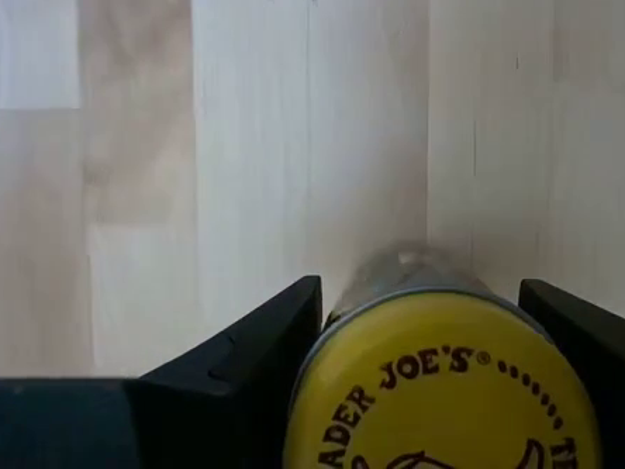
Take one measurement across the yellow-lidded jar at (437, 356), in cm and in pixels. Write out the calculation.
Real size ≈ 4.0 cm
Opposite edges: (307, 356), (563, 356)
Apparent size = 563 − 307 = 256 px
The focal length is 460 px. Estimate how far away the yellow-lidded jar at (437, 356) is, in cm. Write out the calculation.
Depth = focal length × real size / apparent size = 460 × 4.0 / 256 = 7.2 cm
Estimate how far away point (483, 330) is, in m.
0.068
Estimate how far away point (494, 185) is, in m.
0.174
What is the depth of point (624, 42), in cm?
16.7
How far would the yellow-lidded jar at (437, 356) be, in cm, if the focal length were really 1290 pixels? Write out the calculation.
Depth = focal length × real size / apparent size = 1290 × 4.0 / 256 = 20.2 cm
